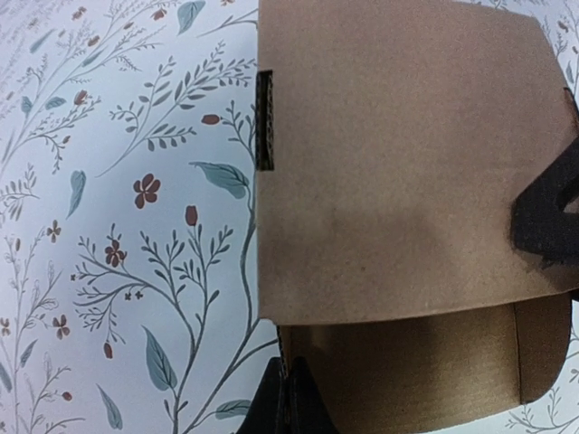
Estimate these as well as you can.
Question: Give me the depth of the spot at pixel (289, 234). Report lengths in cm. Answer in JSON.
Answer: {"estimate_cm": 7.0}

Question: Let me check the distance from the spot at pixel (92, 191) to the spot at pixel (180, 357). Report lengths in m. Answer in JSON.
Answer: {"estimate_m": 0.099}

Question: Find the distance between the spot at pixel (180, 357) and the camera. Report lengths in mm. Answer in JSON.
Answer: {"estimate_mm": 124}

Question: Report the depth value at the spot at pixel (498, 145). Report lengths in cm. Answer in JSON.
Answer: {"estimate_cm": 7.0}

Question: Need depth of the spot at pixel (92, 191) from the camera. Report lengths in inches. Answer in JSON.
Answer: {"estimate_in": 5.7}

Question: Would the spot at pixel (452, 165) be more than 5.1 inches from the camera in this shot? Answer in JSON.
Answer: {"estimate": false}

